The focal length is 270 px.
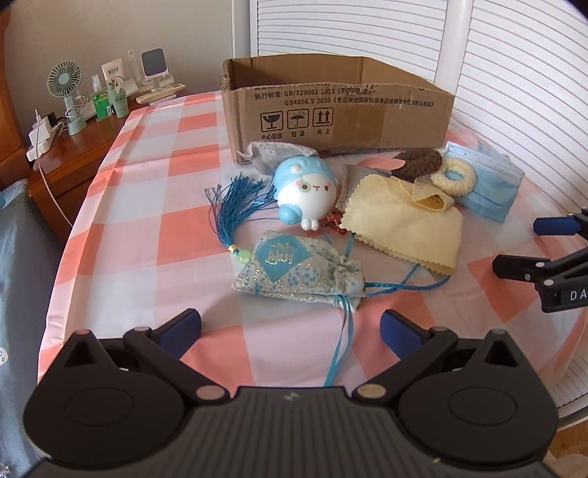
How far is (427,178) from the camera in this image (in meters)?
0.22

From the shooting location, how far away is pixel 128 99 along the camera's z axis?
623 millimetres

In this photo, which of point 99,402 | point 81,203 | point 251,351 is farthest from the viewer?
point 81,203

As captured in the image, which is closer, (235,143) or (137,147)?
(235,143)

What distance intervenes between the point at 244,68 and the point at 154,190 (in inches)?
11.30

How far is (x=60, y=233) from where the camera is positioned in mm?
466

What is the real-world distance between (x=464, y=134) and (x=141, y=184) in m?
0.45

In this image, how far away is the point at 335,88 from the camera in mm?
217

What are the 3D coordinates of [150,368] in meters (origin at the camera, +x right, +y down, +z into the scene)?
(-0.043, 0.037, 0.070)

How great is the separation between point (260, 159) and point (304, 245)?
7.6 cm

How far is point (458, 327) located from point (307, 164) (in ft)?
0.48

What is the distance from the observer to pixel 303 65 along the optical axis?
0.40m

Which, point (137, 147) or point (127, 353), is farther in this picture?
point (137, 147)

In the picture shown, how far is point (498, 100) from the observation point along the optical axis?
33.8 cm

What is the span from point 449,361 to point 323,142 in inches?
9.11

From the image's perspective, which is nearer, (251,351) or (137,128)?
(251,351)

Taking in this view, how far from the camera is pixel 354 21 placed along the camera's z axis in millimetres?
503

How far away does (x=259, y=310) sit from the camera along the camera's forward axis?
15.8 cm

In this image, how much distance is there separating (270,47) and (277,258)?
0.95 metres

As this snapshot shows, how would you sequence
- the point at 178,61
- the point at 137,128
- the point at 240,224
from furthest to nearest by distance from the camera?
1. the point at 178,61
2. the point at 137,128
3. the point at 240,224

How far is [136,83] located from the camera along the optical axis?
637 millimetres

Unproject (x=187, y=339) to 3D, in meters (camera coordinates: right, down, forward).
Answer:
(-0.051, 0.046, 0.123)

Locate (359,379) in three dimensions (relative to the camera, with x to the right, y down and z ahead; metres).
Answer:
(0.036, 0.069, 0.129)
